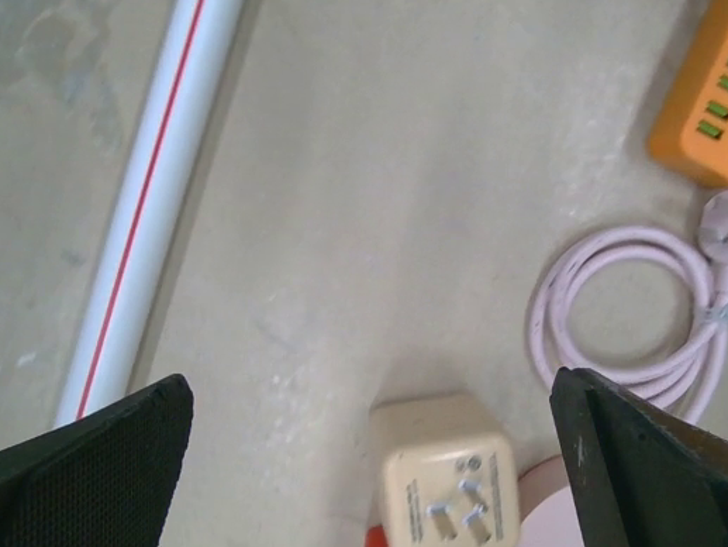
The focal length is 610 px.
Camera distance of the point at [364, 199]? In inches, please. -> Looks like 11.4 in.
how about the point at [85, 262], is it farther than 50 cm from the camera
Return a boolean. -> False
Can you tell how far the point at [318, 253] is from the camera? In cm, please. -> It's about 29.3 cm away.
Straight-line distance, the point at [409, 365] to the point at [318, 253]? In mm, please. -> About 71 mm, straight-line.
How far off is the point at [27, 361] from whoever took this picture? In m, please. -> That's 0.297 m.
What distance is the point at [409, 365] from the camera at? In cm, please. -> Looks like 30.1 cm.
